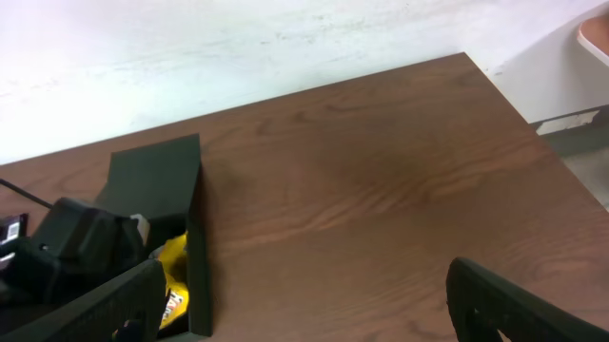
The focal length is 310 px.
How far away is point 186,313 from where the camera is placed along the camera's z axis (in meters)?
0.46

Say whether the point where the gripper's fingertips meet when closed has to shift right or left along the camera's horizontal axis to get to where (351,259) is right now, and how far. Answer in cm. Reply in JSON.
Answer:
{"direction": "right", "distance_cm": 8.5}

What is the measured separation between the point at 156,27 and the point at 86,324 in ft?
2.09

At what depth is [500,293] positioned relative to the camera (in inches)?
2.73

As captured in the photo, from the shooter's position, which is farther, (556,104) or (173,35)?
(556,104)

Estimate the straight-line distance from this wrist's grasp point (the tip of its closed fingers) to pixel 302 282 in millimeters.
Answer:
443

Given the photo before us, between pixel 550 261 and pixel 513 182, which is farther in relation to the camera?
pixel 513 182

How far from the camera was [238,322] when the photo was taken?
1.592 feet

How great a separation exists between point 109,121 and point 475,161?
2.602 ft

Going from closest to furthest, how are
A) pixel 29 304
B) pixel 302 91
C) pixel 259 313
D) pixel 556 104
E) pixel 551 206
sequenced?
pixel 29 304 < pixel 259 313 < pixel 551 206 < pixel 302 91 < pixel 556 104

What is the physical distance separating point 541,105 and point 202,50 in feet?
3.75

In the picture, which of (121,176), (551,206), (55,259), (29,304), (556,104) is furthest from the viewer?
(556,104)

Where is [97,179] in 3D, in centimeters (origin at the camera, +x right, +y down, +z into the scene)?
(-43.8, 2.1, 65.8)

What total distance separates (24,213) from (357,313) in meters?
0.68

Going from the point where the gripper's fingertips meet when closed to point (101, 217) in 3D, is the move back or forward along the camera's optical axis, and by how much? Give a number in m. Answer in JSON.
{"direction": "forward", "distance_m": 0.216}

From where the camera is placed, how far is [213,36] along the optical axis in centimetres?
61.3

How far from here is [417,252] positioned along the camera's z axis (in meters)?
0.52

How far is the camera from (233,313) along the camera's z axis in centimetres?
49.4

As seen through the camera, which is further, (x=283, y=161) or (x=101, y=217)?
(x=283, y=161)

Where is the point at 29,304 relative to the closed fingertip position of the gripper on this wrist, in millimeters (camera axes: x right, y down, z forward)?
(-226, 78, 161)

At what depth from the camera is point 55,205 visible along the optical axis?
0.30 meters

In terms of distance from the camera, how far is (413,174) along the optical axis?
1.974 ft

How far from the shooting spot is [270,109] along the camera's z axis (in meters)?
0.72

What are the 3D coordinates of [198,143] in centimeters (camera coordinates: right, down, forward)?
(-22.9, -5.6, 68.5)

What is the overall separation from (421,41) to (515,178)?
1.231ft

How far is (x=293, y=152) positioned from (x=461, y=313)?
57.7 centimetres

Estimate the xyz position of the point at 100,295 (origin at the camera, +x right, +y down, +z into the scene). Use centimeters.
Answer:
(-4.6, 2.9, 7.1)
